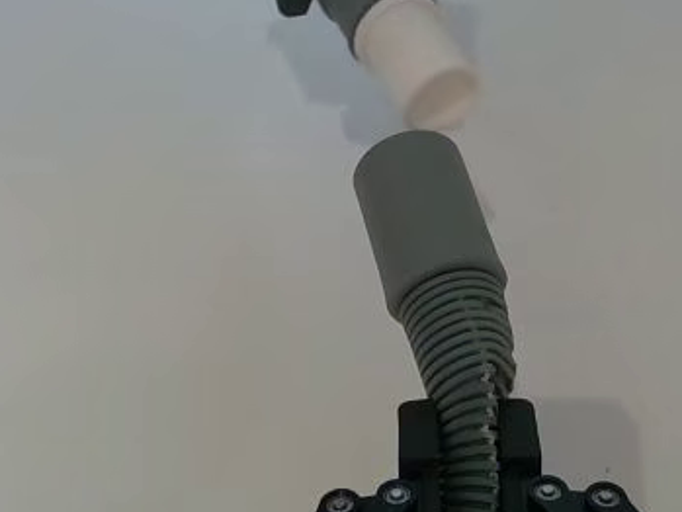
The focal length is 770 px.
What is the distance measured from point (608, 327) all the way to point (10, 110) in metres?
0.269

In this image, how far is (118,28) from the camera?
0.386 metres

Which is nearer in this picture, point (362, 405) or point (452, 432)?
point (452, 432)

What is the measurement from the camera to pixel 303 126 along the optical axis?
1.127 ft

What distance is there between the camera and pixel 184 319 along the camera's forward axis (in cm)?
29.1

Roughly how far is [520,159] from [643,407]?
128 mm

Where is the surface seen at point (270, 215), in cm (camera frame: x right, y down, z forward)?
(-2.7, -1.5, 31.7)

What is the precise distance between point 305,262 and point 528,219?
0.094 meters

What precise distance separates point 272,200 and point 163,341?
7.3 cm

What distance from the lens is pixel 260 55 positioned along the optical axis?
14.61 inches

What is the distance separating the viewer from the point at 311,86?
35.8 centimetres

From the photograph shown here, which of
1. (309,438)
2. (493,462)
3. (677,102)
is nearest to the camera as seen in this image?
(493,462)

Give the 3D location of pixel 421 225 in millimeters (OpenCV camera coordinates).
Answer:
(19, -7, 177)

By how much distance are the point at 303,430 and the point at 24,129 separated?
7.37 inches

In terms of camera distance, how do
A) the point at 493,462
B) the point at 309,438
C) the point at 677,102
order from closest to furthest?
1. the point at 493,462
2. the point at 309,438
3. the point at 677,102

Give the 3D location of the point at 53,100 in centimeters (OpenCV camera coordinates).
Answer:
(-12.4, -6.7, 36.0)

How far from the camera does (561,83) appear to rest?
0.366 metres

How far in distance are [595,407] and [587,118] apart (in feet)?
0.502

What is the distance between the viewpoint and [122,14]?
0.392 meters

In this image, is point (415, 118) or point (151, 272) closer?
point (415, 118)

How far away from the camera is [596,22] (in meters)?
0.391

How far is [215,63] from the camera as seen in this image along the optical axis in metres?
0.369

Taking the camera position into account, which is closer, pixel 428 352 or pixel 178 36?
pixel 428 352
